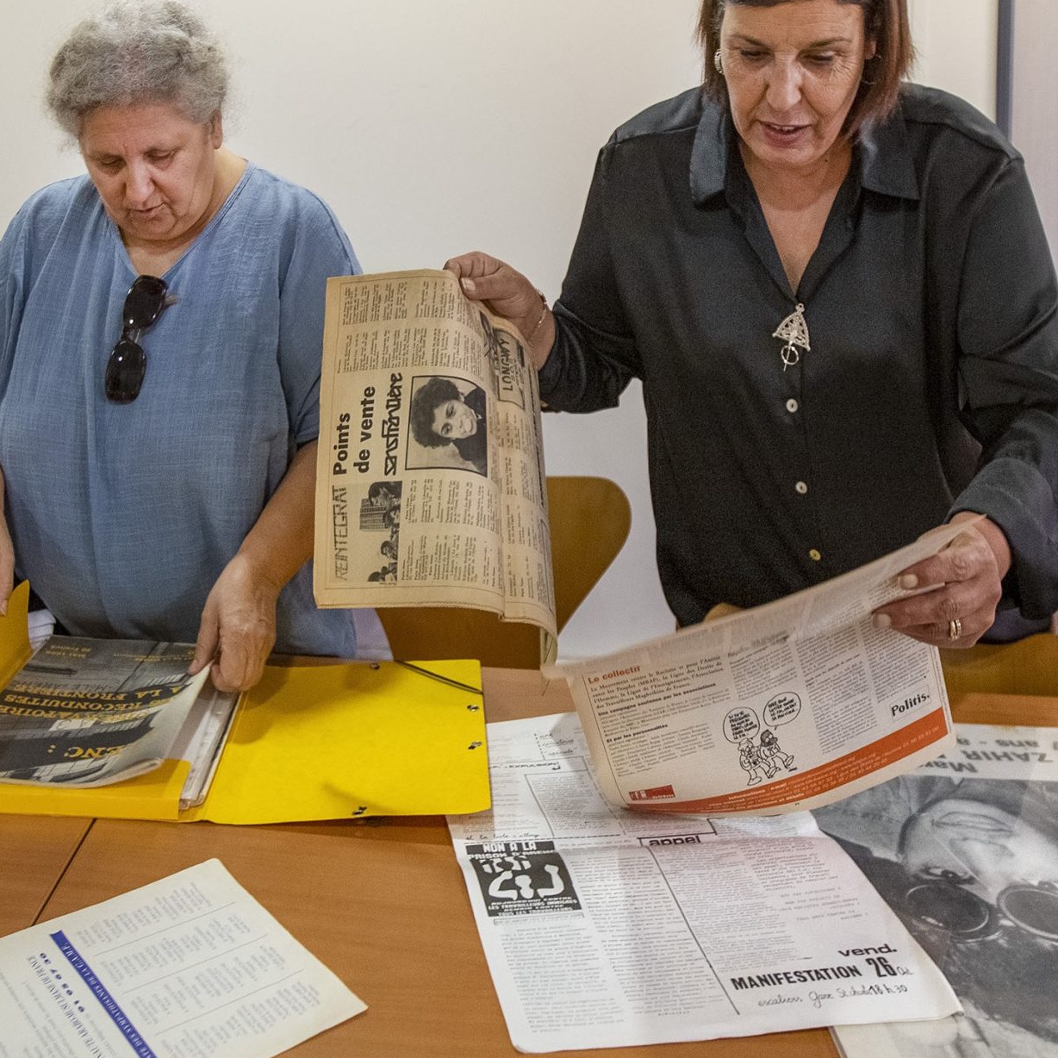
> Estimate the distance between the camera and the old newspaper page at (668, 913). Reply in plain English.
Close to 43.2 in.
> Distance from the old newspaper page at (668, 913) to the newspaper with photo of woman at (430, 457)? Reply in plain English.
Around 15.8 in.
